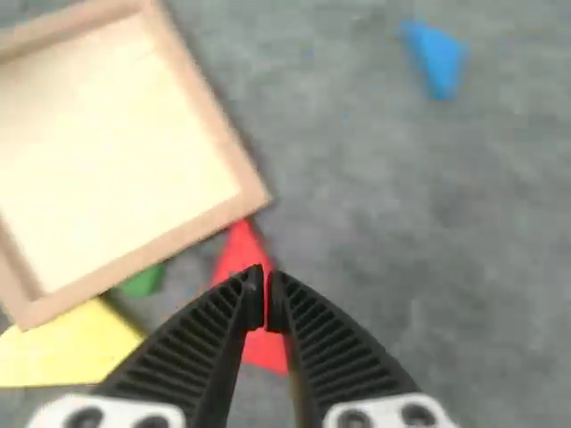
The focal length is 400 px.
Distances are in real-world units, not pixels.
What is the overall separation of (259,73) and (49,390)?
18.1 cm

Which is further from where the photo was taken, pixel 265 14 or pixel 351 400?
pixel 265 14

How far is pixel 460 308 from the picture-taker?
217 millimetres

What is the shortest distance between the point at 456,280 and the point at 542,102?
12.1cm

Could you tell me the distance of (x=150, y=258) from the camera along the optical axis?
6.99 inches

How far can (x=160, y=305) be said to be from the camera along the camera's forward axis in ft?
0.629

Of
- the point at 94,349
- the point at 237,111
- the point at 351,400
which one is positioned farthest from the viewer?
the point at 237,111

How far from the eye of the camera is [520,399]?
0.219 m

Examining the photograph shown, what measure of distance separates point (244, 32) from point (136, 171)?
9.2 centimetres

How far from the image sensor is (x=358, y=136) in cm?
21.6

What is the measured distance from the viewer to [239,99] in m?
0.207

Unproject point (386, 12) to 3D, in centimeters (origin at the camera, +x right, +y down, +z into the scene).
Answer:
(5.2, -11.4, 22.8)

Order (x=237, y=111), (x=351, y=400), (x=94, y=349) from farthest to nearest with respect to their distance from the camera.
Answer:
1. (x=237, y=111)
2. (x=94, y=349)
3. (x=351, y=400)

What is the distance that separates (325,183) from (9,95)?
0.498 ft

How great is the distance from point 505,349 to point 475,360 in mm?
19

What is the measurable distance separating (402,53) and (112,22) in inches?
5.95

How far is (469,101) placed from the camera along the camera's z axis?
0.230m

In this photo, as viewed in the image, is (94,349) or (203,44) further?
(203,44)

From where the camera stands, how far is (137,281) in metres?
0.183

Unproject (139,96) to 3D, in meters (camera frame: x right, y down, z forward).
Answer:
(-0.073, -0.056, 0.191)

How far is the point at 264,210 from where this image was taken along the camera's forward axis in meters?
0.206

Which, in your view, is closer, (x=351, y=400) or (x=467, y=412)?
(x=351, y=400)

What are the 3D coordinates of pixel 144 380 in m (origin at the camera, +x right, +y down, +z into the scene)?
(-0.030, 0.034, 0.082)
